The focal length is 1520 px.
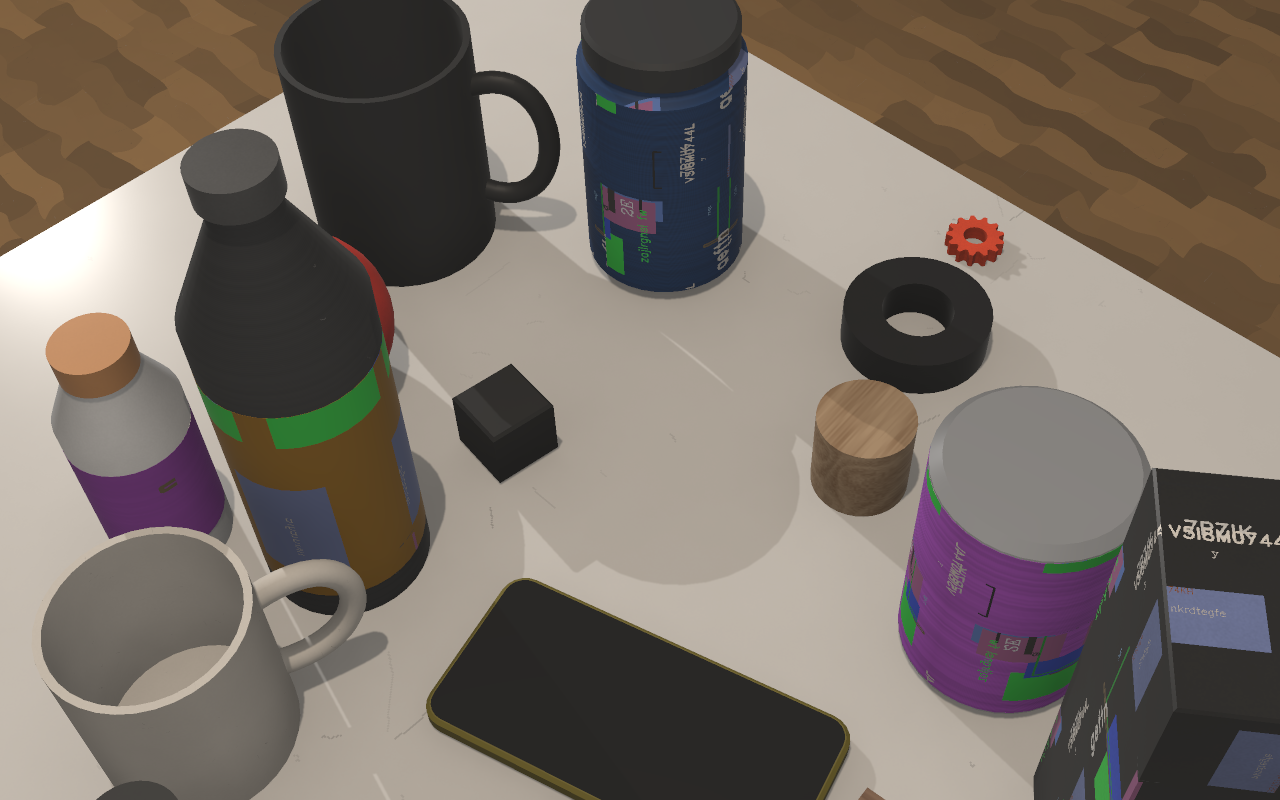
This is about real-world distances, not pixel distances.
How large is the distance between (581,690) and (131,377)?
20.1 cm

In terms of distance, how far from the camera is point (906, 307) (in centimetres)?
69.9

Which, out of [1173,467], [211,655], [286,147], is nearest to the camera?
[211,655]

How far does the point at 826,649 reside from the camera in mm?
591

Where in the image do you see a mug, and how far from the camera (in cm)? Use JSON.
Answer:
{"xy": [167, 638], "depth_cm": 58.4}

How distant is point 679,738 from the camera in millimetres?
559

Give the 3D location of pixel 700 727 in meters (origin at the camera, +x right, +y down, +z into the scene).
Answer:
(0.022, 0.121, 0.562)

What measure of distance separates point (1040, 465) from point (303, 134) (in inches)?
13.86

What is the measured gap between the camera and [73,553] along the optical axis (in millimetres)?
629

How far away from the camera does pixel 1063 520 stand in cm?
49.3

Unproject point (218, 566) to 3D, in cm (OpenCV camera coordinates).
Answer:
(-15.1, 6.0, 54.4)

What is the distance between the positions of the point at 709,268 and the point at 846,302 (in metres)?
0.066

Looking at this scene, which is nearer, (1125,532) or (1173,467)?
(1125,532)

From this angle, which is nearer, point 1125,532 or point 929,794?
point 1125,532

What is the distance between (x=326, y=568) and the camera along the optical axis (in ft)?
1.775

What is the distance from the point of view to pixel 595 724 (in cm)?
56.4

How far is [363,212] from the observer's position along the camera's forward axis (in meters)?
0.686

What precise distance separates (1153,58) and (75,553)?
1.688 m
